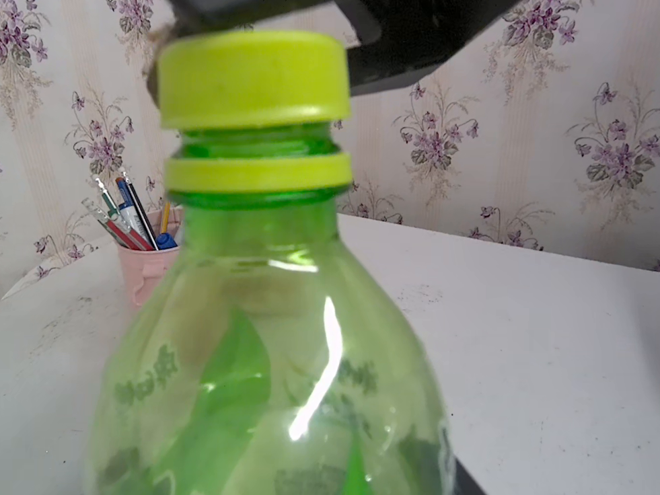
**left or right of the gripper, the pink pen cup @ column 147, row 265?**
Should be left.

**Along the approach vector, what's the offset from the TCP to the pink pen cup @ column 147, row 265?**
0.273 m forward.

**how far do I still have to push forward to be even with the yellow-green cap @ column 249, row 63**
About 0.006 m along the axis.

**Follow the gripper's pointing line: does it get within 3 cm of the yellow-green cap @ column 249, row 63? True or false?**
false

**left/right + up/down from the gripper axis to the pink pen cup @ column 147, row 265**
Go 0.121 m left and 0.131 m down.

